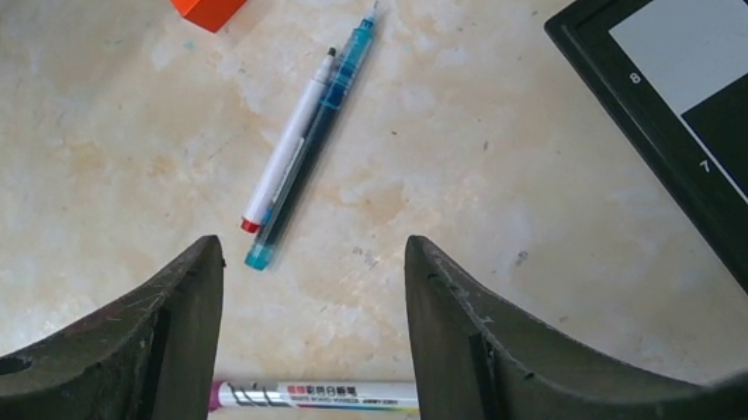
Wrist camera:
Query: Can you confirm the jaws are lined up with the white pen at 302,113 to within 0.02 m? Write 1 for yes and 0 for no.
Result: 0
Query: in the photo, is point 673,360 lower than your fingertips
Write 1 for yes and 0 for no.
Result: 1
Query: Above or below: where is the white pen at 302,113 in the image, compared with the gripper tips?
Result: above
